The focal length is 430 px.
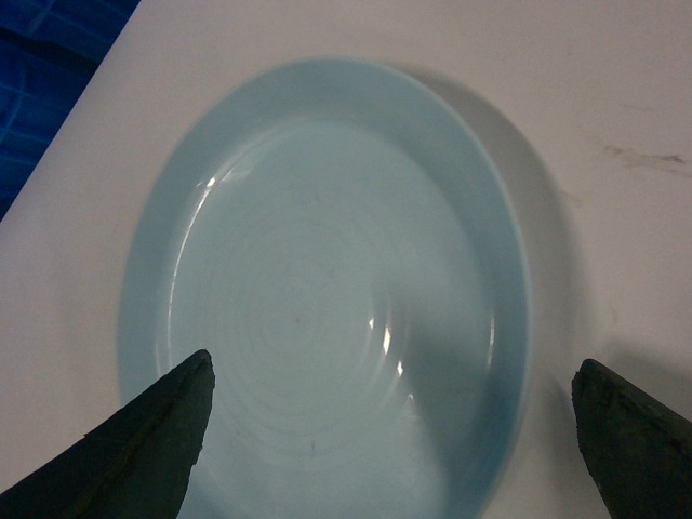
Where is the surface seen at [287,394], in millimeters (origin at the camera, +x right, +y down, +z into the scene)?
(-25, 48, 167)

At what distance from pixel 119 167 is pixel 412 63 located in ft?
0.653

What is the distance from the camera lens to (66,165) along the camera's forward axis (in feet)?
1.021

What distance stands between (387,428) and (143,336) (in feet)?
0.443

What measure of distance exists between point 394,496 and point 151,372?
133 mm

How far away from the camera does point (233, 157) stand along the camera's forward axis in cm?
19.8

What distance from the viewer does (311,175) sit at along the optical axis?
172 mm

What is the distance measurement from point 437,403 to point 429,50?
11.9 centimetres

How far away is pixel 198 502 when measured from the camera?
0.182 metres

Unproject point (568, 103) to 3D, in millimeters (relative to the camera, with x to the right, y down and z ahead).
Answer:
(63, -49, 126)

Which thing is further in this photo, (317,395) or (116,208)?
(116,208)

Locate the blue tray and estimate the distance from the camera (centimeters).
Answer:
(324, 292), 16.2 centimeters

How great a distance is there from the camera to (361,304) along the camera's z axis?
0.153 meters

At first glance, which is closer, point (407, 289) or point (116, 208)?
point (407, 289)

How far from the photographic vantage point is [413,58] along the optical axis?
0.505 ft

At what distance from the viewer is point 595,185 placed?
0.392 feet

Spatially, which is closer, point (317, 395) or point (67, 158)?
point (317, 395)

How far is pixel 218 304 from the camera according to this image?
194 mm
